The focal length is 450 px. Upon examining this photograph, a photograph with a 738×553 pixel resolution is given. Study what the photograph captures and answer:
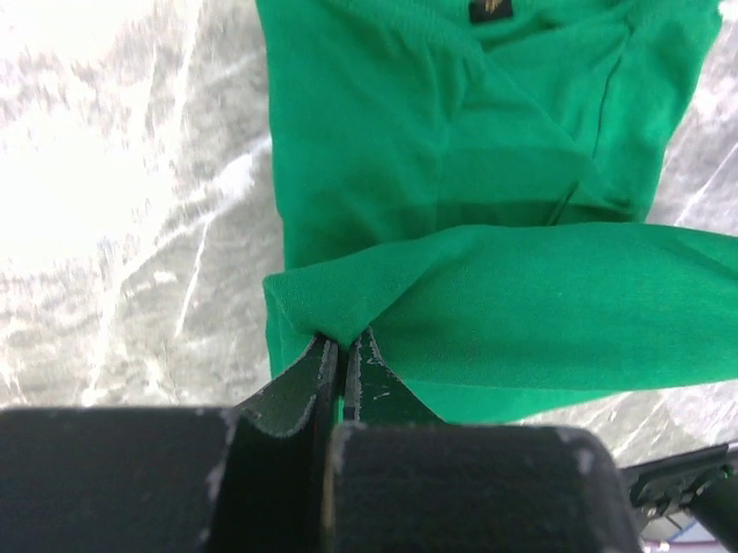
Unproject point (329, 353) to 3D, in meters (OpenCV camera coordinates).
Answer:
(-0.010, 0.018, 0.113)

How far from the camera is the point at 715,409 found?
0.413 m

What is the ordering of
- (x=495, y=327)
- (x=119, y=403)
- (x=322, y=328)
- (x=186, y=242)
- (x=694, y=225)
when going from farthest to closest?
(x=694, y=225)
(x=119, y=403)
(x=186, y=242)
(x=495, y=327)
(x=322, y=328)

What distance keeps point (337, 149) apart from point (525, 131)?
0.298 feet

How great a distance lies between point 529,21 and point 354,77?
0.261 feet

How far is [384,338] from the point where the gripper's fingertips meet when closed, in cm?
1.2

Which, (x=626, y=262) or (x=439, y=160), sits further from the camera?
(x=439, y=160)

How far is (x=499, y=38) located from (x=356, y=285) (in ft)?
0.413

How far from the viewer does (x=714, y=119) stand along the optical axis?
0.822ft

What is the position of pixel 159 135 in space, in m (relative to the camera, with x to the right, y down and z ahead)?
(-0.079, -0.055, 0.170)

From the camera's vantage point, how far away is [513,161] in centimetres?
21.2

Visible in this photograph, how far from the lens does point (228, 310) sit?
0.699ft

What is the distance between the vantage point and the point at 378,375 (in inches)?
3.87

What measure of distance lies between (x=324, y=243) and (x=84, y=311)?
0.352ft

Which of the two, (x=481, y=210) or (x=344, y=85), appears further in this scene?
(x=481, y=210)

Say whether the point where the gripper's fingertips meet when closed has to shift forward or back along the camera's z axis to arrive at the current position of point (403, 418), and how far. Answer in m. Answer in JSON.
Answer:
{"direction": "back", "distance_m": 0.074}

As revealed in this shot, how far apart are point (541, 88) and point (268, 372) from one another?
19.1 centimetres

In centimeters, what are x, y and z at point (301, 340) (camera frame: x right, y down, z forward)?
(-2.0, 1.8, 13.6)

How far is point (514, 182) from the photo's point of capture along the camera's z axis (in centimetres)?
21.7

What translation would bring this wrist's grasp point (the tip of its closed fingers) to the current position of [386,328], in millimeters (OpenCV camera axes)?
(12, -1, 2)

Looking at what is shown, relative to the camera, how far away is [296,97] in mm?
173

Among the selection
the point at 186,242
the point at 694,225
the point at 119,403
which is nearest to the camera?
the point at 186,242

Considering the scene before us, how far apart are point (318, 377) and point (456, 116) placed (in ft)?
0.471

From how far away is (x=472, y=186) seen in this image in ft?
0.695

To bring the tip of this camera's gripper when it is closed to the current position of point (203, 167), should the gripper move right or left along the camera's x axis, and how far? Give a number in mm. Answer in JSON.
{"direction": "left", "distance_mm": 60}

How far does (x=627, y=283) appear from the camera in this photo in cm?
16.1

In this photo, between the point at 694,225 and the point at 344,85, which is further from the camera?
the point at 694,225
